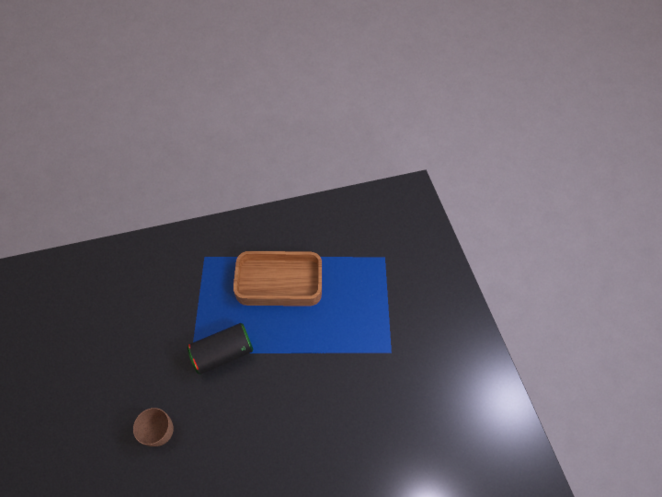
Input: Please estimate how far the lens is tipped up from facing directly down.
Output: about 30 degrees
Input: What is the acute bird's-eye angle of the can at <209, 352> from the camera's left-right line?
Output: about 25 degrees
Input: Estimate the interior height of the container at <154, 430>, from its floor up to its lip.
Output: about 5 cm
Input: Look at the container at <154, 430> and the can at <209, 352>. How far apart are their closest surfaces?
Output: about 9 cm
